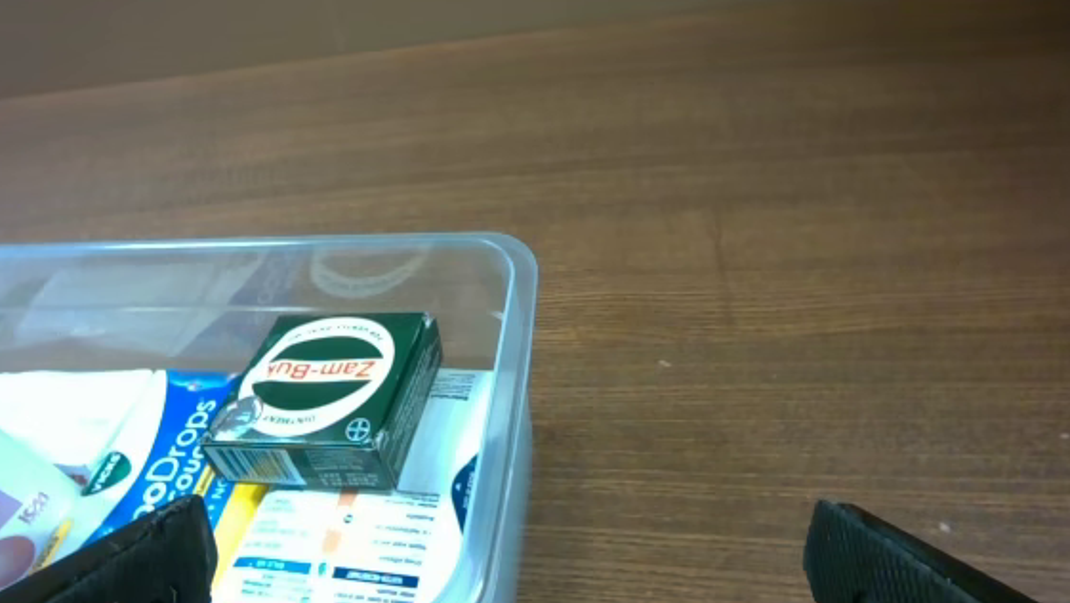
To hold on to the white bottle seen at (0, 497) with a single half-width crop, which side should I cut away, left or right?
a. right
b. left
a

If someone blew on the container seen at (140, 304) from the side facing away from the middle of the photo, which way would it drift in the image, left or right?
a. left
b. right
b

